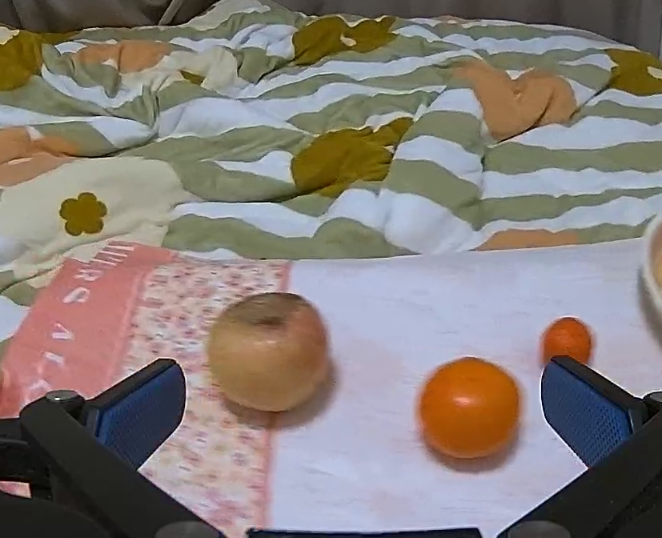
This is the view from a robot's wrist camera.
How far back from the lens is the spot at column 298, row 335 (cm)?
33.3 cm
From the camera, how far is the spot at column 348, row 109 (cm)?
97.9 cm
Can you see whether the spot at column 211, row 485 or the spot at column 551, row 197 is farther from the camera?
the spot at column 551, row 197
